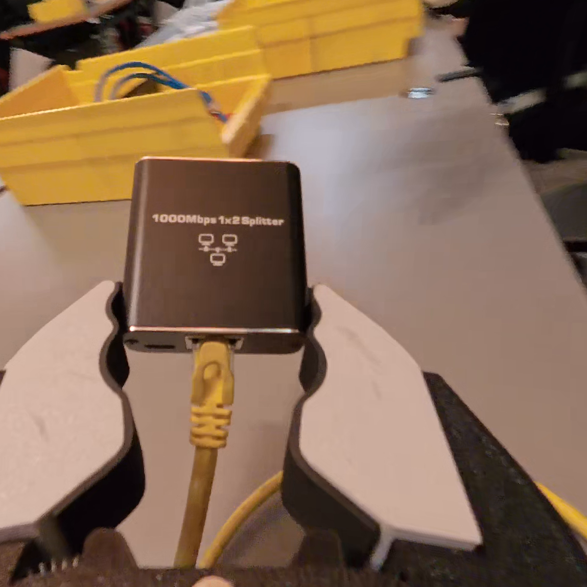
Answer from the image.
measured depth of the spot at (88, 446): 0.065m
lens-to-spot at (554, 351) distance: 0.241m
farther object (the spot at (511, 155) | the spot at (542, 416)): the spot at (511, 155)
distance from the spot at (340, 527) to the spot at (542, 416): 0.181m
